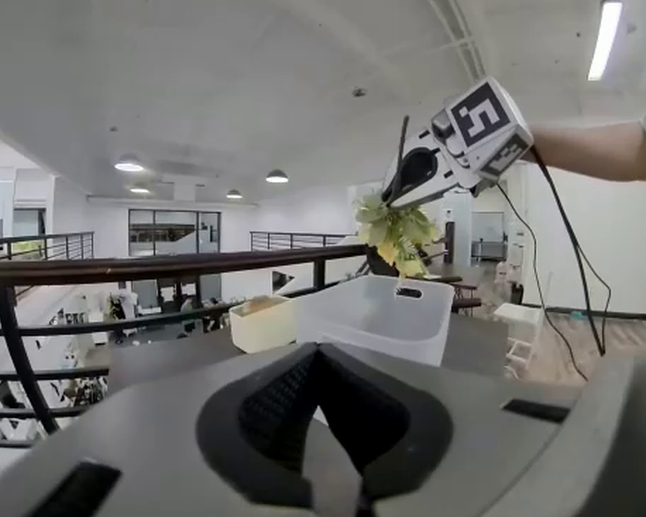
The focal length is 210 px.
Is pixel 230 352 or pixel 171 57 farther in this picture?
pixel 171 57

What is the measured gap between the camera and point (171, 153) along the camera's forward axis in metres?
4.405

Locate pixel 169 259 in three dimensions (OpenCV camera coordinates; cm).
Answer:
(-54.1, 1.3, 65.4)

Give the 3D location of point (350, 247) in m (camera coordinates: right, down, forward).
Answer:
(0.176, -0.066, 1.349)

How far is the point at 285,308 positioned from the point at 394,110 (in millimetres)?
4331

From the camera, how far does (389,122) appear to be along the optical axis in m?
3.521

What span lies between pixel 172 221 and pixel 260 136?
4048 mm

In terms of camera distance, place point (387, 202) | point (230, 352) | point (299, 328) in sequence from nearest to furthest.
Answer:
point (387, 202), point (299, 328), point (230, 352)

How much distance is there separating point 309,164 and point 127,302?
730.0cm

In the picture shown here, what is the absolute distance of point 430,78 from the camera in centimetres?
250.7

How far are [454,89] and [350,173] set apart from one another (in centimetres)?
262.2

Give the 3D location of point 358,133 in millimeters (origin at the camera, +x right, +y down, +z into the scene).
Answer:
(777, -2593, 3978)

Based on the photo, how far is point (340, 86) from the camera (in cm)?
288.3

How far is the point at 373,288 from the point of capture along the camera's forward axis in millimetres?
625

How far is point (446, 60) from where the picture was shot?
6.758 feet

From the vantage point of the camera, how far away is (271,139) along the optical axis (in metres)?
4.489

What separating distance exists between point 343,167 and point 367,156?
639 mm

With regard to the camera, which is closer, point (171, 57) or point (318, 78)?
point (171, 57)

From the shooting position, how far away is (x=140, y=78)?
190.0 centimetres

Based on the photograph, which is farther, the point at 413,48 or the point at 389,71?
the point at 389,71

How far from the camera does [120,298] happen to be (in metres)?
5.304

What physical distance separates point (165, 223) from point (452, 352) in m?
7.563

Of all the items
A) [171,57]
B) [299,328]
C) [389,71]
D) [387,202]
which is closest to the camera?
[387,202]
